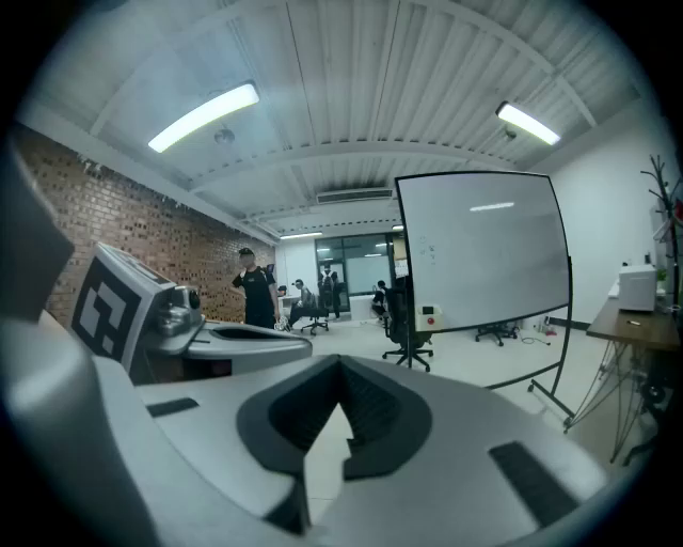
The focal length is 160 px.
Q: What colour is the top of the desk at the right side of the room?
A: Brown
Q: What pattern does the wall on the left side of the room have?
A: It has a brick pattern made up of many small bricks in varied brown tones.
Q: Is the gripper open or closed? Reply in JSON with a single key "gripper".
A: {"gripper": "open"}
Q: Between the spot at [227, 280] and the box at [429, 317], how far is it? Give it in feet.
A: Approximately 10.5 feet
Q: Determine whether the spot at [227, 280] is located at a distance greater than 4 feet from the camera. Write 1 for yes and 0 for no.
A: 1
Q: Tell me the distance between the camera and the box at [429, 317]. Give it in feet.
A: Approximately 2.2 feet
Q: Measure how far the spot at [459, 357] and the spot at [369, 347] are from each other. Give it in feet.
A: Approximately 4.3 feet
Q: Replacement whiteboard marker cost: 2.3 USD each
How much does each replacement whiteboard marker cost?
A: Each replacement whiteboard marker costs 2.3 USD.
